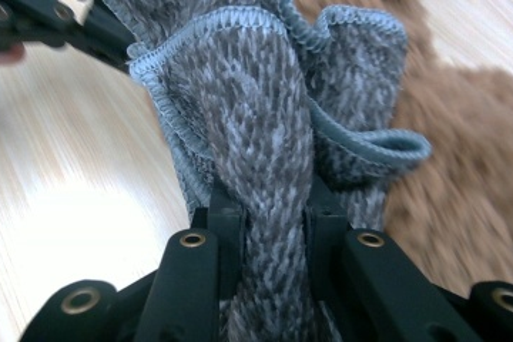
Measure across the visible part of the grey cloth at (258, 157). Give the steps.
True size ~ 7.9 cm
Endpoints: (181, 184), (391, 112)
Apparent size = sqrt((391 - 181)**2 + (184 - 112)**2) = 222 px
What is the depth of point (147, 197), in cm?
20.9
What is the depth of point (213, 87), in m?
0.080
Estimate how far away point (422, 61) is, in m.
0.240
